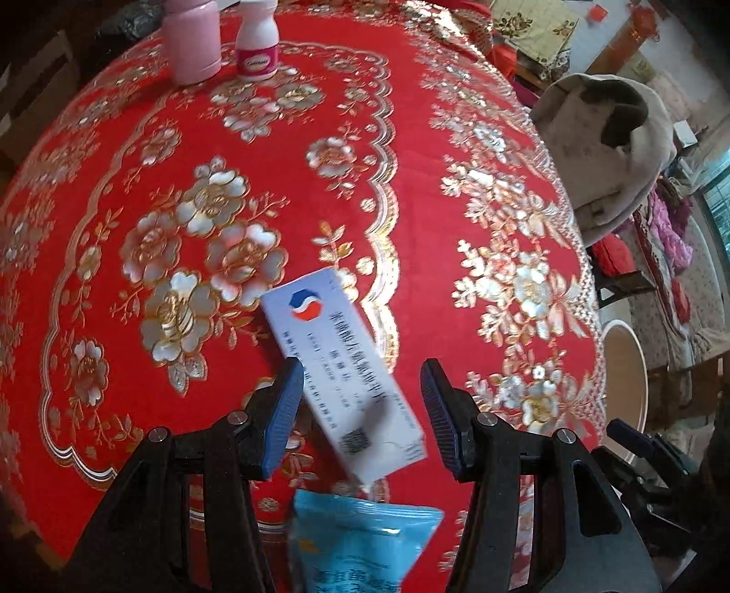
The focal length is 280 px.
[request] Out of point (399,513) and point (512,332), which one is the farther away?
[reply] point (512,332)
[request] What is the distance between point (536,396) and point (418,325), measured point to point, in inches?
[reply] 4.8 inches
[request] Does point (418,325) or point (576,268) sit farther from the camera?
[reply] point (576,268)
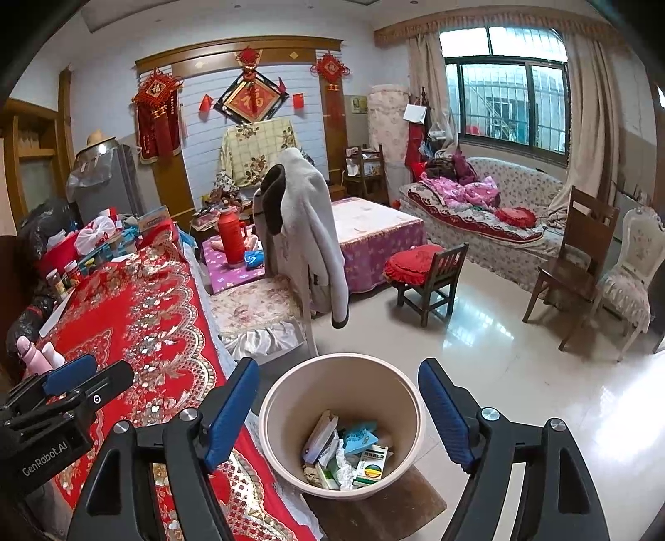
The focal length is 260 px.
[request] Out of point (348,206) and point (405,137), which one is the farther away?
[reply] point (405,137)
[request] What is the distance between point (306,136) and point (405,137), measured point to point, in inches?
[reply] 49.8 inches
[request] Does point (149,353) or point (387,110) sit farther from the camera?
[reply] point (387,110)
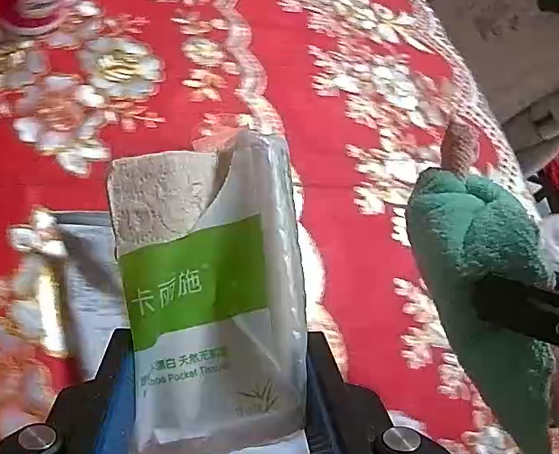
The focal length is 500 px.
[request] Out of point (514,281) and point (233,417), which one is the farther away?
[reply] point (514,281)
[request] What is the distance between point (514,281) and point (233,417), measured point to point, in inches?
[reply] 4.7 inches
[request] Does point (96,107) or point (223,270) sit farther from the camera?
[reply] point (96,107)
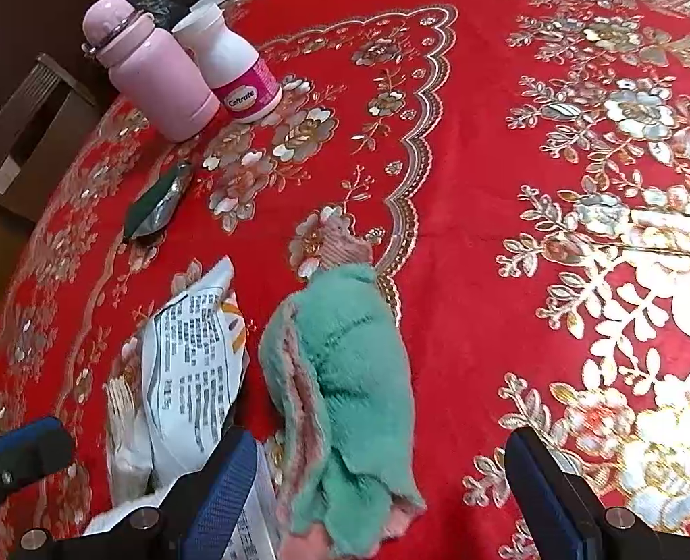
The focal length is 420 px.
[request] Out of point (528,99) and point (597,368), which one is the farther away?
[reply] point (528,99)
[request] What is the distance between point (528,99) and point (427,63), measured point to point, in inches?
[reply] 3.6 inches
[request] Does point (111,27) or point (474,318) sit farther from the camera?
[reply] point (111,27)
